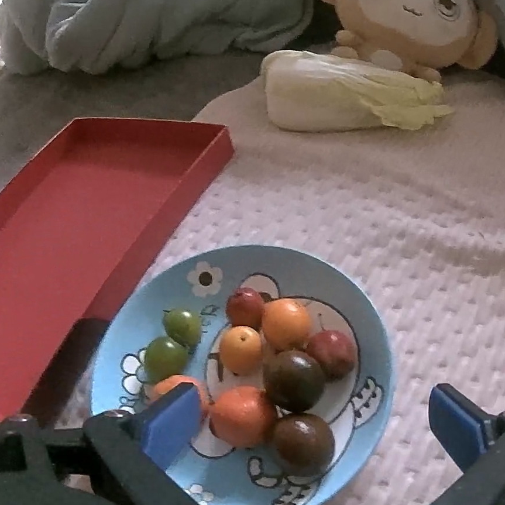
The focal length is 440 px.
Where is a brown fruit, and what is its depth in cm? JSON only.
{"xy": [302, 440], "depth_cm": 23.2}
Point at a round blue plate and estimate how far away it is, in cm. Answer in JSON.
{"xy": [223, 477], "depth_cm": 24.7}
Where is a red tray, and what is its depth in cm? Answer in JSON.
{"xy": [58, 253], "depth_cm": 36.8}
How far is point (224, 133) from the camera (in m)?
0.40
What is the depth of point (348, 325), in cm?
29.4
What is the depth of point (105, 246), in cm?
36.5
